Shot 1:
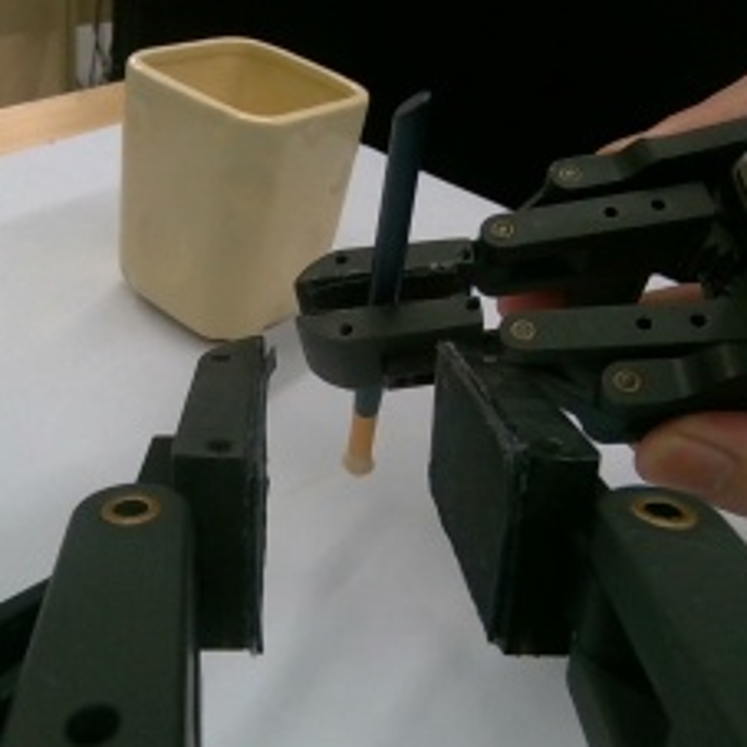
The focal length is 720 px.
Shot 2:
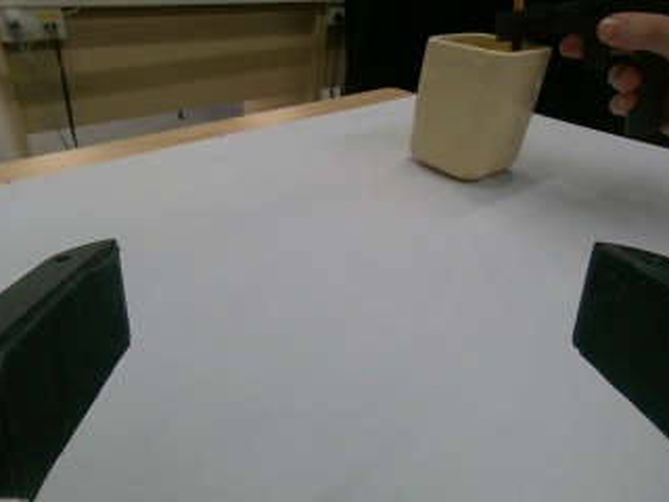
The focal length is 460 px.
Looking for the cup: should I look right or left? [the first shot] Left
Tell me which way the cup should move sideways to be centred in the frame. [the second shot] Left
